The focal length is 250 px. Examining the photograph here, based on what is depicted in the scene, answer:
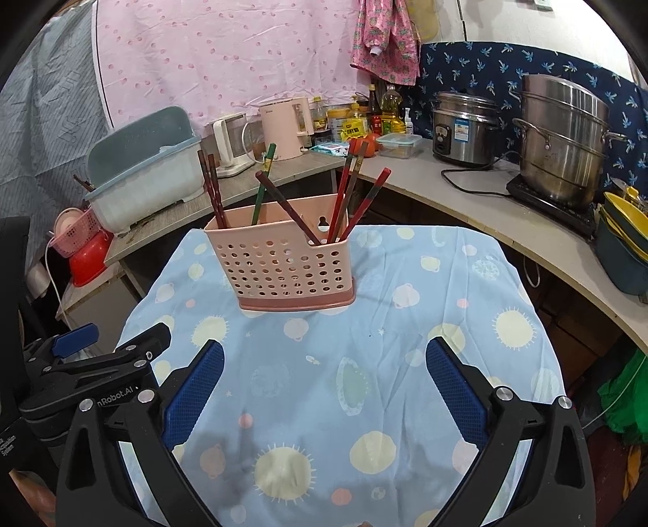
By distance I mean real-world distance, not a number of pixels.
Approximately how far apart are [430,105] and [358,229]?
3.247 ft

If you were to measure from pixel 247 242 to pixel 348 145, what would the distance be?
2.520 feet

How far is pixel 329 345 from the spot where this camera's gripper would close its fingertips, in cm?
19.6

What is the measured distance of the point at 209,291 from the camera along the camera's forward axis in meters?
0.43

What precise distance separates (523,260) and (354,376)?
43.7 cm

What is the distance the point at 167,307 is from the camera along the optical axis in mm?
404

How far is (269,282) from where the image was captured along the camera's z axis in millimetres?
346

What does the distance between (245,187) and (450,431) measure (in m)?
0.73

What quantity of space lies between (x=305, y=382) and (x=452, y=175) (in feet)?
2.35

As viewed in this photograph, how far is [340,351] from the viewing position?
0.31 meters

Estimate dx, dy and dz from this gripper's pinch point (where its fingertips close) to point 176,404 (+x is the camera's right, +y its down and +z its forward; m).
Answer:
(-0.048, 0.005, -0.068)

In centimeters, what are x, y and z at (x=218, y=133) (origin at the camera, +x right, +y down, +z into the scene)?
(-35.8, -46.1, 68.8)

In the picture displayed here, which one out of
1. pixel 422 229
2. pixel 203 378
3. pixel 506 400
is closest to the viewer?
pixel 506 400

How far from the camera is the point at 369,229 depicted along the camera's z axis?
1.561 ft

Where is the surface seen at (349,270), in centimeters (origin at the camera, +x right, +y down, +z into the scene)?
(3.2, -0.2, 33.9)

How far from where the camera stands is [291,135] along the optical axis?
2.681 ft

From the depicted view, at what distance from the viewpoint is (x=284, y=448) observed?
0.712 feet

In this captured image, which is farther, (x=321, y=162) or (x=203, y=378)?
(x=321, y=162)

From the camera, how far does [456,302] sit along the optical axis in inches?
12.99

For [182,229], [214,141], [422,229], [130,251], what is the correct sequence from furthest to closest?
[214,141] > [182,229] > [130,251] > [422,229]

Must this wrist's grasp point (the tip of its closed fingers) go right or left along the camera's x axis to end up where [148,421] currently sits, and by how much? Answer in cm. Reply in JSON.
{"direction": "left", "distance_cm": 5.2}

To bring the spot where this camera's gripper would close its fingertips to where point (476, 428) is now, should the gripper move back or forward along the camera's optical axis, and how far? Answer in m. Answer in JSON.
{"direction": "back", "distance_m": 0.074}

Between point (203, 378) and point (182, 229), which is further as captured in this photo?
point (182, 229)

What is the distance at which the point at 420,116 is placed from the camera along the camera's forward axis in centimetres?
106.1

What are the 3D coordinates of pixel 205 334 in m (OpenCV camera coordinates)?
(-0.188, 0.096, 0.353)

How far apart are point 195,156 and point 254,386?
2.154 ft

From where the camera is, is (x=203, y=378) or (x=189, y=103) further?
(x=189, y=103)
